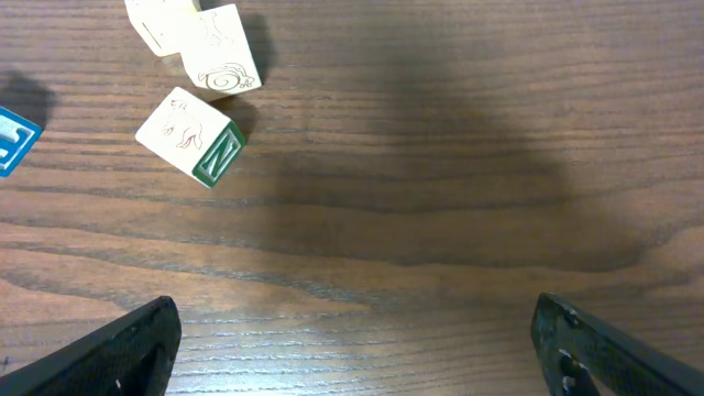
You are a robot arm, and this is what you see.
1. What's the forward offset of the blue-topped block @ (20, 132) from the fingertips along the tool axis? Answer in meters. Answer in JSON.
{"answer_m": 0.094}
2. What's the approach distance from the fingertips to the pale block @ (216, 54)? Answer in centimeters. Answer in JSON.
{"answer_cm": 10.3}
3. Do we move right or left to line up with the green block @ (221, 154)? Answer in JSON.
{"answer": "left"}
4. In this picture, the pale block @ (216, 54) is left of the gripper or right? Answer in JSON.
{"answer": "left"}
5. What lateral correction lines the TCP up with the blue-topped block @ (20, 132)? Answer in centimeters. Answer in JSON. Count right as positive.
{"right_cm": -15.8}
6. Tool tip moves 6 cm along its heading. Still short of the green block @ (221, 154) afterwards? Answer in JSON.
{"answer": true}
